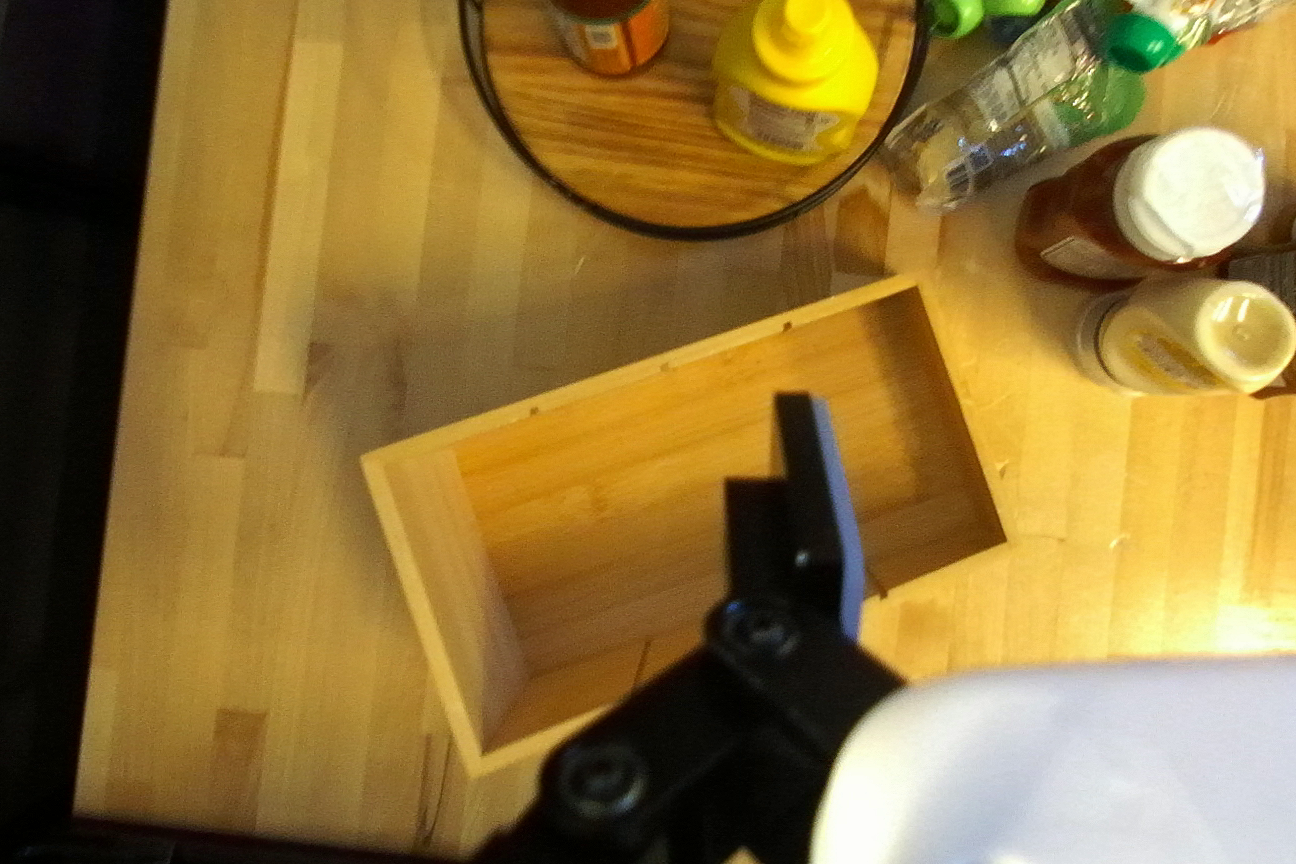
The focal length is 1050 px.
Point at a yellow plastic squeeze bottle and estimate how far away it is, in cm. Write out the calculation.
Location: (795, 62)
Edges: (717, 43), (871, 94)
Size in the image = √((871 - 717)² + (94 - 43)²) = 162 px
True size ≈ 6.9 cm
Depth = focal length × true size / size in the image = 1050 × 6.9 / 162 = 44.7 cm
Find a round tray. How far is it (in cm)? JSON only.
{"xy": [615, 137], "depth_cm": 55.2}
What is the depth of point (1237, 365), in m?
0.431
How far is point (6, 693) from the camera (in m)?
0.722
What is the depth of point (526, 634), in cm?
56.2
